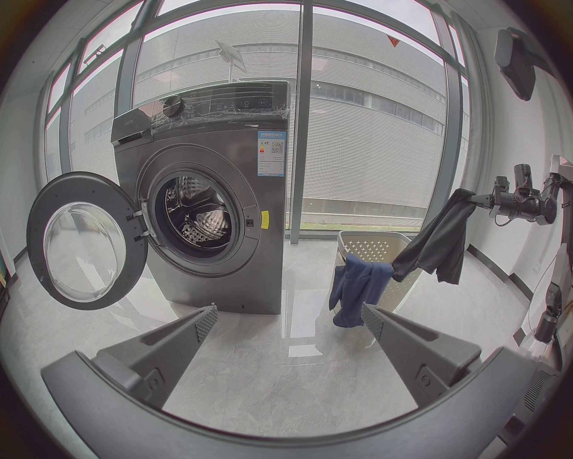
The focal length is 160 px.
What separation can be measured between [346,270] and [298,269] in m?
0.49

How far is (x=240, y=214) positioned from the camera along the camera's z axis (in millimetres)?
439

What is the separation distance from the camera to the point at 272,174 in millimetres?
379

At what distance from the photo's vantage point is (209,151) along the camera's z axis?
349 millimetres

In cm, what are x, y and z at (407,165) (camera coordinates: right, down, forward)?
(109.6, -57.6, 112.1)

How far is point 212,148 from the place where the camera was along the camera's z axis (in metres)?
0.34

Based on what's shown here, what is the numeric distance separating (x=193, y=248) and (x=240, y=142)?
17.26 inches

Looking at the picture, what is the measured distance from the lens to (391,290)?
0.55 m

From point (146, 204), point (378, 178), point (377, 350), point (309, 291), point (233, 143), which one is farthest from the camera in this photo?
point (378, 178)

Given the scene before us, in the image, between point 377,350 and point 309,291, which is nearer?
point 377,350

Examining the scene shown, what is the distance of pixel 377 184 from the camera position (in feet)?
3.95

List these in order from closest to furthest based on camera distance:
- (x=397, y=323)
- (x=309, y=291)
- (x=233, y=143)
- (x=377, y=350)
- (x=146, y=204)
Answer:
1. (x=397, y=323)
2. (x=233, y=143)
3. (x=146, y=204)
4. (x=377, y=350)
5. (x=309, y=291)

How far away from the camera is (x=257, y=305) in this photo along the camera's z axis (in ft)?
2.02

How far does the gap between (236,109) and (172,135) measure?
7.54 inches

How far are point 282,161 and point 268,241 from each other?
235 millimetres

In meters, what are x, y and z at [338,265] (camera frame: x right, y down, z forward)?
(0.221, 0.155, 0.627)

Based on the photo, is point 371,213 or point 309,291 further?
point 371,213

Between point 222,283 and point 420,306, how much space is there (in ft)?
3.49

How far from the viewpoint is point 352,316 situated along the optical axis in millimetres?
496

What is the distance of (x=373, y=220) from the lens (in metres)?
1.37

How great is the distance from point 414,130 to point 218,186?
1628mm

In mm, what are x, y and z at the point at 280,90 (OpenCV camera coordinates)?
(-15, -321, 285)

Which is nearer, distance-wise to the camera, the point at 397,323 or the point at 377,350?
the point at 397,323
